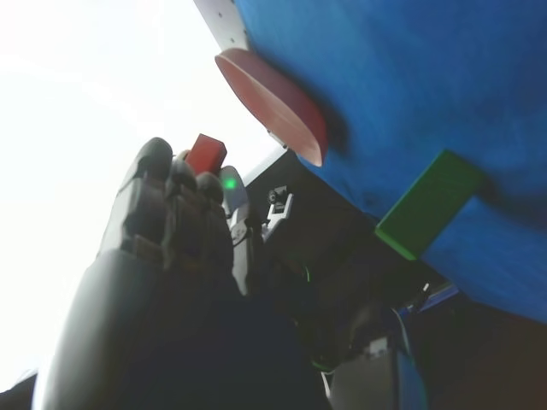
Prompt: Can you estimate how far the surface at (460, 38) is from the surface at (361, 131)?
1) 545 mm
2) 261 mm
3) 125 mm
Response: 3)

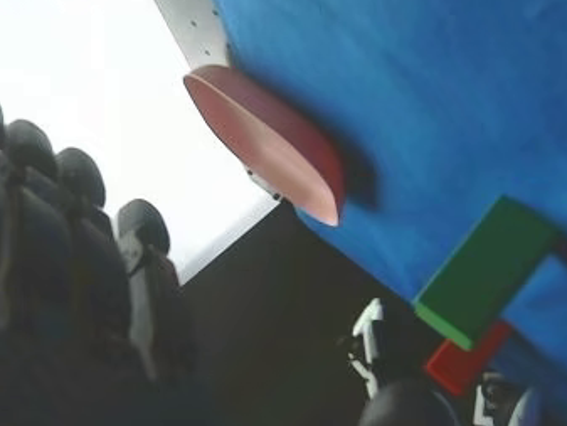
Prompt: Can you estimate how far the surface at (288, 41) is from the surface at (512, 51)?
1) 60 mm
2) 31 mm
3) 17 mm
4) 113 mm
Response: 4)

